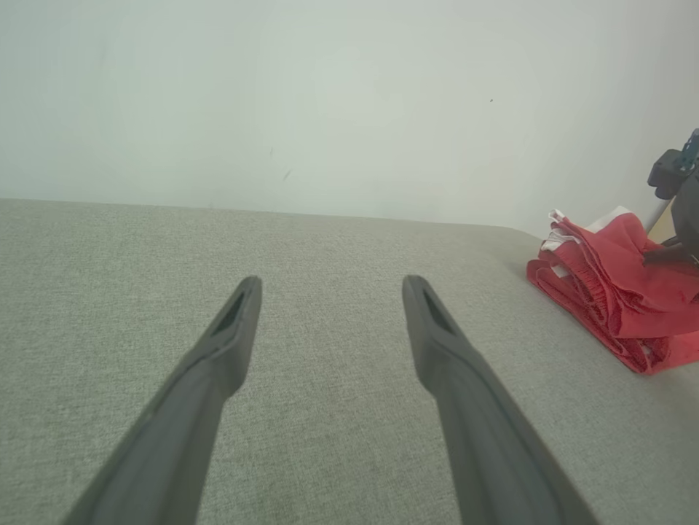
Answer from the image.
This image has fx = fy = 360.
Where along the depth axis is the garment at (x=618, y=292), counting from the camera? 364 millimeters
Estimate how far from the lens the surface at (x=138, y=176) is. 520 millimeters
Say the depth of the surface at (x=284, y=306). 272 millimeters
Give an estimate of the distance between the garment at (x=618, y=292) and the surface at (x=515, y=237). 297 millimeters
